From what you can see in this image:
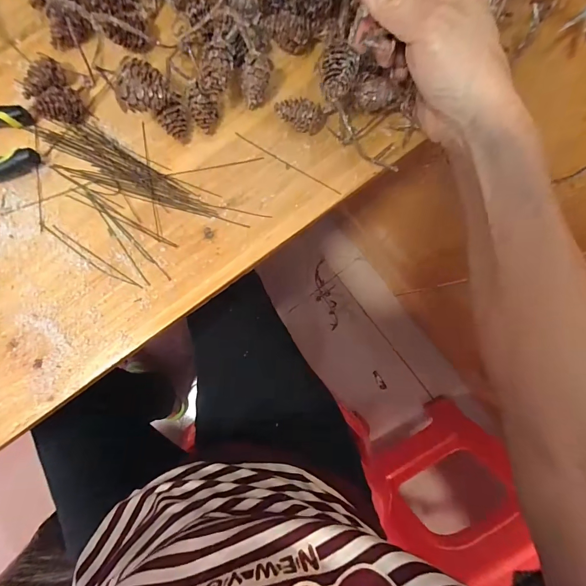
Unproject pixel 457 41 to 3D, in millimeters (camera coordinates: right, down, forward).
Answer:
(90, -139, 208)

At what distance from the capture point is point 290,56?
0.302 metres

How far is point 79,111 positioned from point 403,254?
0.827 meters

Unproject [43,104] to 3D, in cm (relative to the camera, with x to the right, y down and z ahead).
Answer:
(-18.6, -14.0, 26.4)

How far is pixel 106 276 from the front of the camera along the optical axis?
0.283 metres

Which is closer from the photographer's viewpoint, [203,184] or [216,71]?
[216,71]

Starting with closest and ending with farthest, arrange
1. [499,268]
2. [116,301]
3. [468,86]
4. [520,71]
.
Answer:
1. [468,86]
2. [499,268]
3. [116,301]
4. [520,71]

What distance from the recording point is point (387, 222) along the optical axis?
95.5 centimetres

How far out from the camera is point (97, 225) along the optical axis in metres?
0.286

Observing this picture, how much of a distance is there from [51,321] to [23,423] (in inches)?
3.31

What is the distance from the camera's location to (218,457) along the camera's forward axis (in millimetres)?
440

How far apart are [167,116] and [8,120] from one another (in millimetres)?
126

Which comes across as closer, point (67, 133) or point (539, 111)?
point (67, 133)

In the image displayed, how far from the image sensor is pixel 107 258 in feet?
0.927

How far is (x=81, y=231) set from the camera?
28.5 centimetres

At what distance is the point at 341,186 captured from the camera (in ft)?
0.978

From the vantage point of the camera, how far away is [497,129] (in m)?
0.222

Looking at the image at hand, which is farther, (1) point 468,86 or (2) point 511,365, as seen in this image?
(2) point 511,365

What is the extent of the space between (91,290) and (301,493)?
265mm

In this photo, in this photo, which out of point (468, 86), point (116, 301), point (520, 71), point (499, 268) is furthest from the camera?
point (520, 71)

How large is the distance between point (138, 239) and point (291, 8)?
21.0 centimetres

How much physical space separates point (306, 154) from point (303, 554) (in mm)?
299

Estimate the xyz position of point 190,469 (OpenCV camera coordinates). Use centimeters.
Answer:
(-11.0, 18.8, 37.0)
